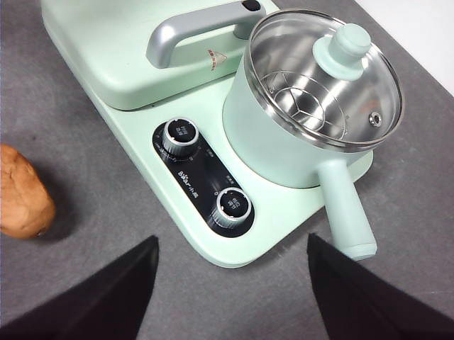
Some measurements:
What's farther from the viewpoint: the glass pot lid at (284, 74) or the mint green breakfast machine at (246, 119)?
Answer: the glass pot lid
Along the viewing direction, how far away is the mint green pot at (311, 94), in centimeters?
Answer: approximately 34.9cm
